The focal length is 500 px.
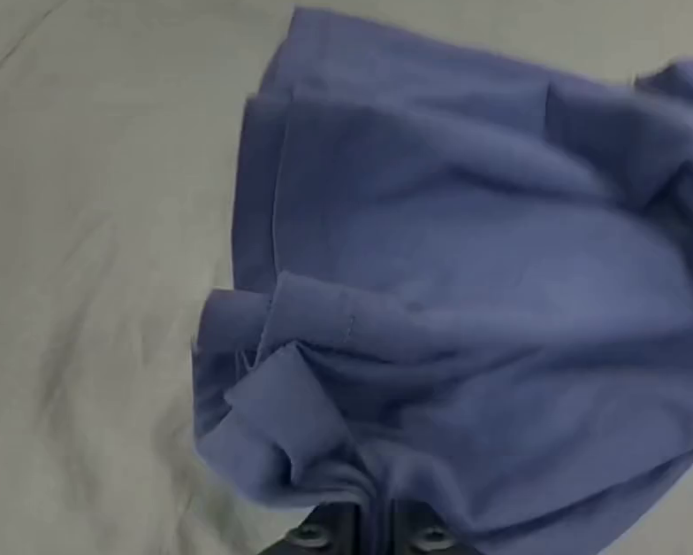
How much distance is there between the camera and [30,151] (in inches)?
7.64

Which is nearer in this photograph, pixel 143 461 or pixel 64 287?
pixel 143 461

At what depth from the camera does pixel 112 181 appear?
0.188m

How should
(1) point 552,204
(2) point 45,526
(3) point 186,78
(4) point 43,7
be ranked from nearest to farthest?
(2) point 45,526 → (1) point 552,204 → (3) point 186,78 → (4) point 43,7

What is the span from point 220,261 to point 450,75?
0.483 ft

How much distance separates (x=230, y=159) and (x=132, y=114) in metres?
0.058

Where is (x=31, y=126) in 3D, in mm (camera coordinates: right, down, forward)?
(-150, -72, 202)

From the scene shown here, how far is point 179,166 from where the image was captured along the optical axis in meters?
0.194

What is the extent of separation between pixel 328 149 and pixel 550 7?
0.241 metres

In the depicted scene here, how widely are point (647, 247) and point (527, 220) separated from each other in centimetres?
5.3

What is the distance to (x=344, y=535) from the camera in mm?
88

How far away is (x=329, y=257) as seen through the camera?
0.170m

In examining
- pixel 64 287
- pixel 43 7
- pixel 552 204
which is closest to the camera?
pixel 64 287

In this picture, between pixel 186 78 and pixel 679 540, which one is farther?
pixel 186 78

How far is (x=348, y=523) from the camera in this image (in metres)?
0.093

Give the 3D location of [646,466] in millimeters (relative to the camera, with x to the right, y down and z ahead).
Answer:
(100, 64, 140)

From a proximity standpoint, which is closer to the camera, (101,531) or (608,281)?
(101,531)

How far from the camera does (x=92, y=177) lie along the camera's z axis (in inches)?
7.41

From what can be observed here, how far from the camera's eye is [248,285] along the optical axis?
0.169 metres

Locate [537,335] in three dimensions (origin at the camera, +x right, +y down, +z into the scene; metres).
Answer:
(0.062, 0.019, 0.154)

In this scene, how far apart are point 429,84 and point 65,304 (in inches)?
7.25

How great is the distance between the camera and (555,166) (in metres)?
0.188

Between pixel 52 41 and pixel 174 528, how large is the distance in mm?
266
